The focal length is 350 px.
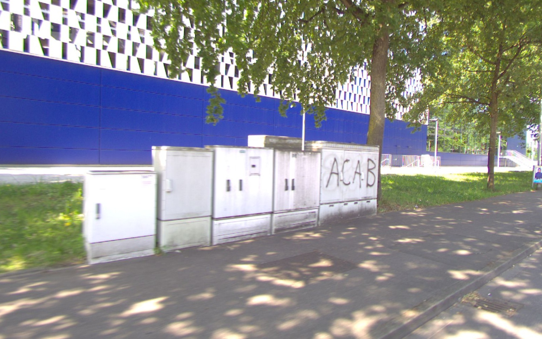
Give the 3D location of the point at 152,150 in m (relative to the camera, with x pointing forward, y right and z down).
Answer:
(19.67, -6.53, -1.04)

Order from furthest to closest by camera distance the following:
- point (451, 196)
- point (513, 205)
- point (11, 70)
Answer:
point (11, 70)
point (451, 196)
point (513, 205)

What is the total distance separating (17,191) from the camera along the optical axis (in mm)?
8433

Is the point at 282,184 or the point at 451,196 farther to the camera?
the point at 451,196

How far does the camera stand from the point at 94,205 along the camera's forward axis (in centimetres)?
429

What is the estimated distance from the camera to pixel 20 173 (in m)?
13.2

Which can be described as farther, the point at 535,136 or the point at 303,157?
the point at 535,136

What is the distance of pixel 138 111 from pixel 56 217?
14.5 m

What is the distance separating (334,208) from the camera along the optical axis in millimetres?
7118

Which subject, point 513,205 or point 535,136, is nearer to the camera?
point 513,205

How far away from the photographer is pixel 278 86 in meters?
11.0

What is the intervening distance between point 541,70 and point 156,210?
1845cm

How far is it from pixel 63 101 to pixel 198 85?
7.20 metres

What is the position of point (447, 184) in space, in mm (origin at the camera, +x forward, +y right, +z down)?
(16099, 8292, 692)

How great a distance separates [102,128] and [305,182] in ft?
48.6

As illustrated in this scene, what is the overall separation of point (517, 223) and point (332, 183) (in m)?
4.37

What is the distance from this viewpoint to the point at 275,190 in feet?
20.1

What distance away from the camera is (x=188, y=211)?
507 centimetres

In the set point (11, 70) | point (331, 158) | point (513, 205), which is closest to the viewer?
point (331, 158)

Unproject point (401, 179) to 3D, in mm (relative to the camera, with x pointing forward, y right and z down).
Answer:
(17606, 6689, 464)

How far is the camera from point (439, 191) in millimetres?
13733

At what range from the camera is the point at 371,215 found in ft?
26.1

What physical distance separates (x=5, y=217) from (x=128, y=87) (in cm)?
1399
